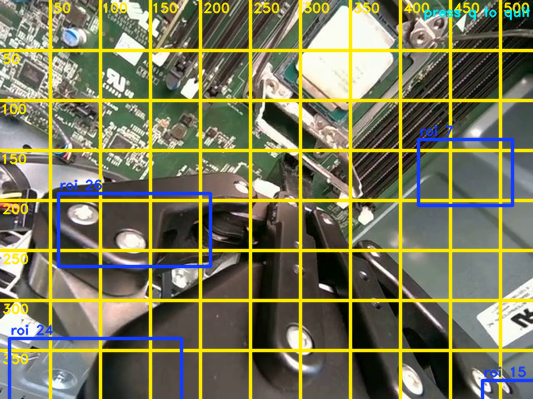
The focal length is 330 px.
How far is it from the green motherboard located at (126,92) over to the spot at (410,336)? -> 7.2 inches
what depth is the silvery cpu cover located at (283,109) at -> 7.5 inches
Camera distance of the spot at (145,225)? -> 3.0 inches
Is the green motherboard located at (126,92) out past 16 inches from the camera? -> no
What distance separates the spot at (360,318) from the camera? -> 3.1 inches
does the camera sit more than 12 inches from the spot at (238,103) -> no
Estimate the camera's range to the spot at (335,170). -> 8.5 inches
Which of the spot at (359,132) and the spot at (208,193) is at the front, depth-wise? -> the spot at (208,193)
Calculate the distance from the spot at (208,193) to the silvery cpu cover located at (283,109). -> 4.1 inches
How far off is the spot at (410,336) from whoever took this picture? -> 4.0 inches
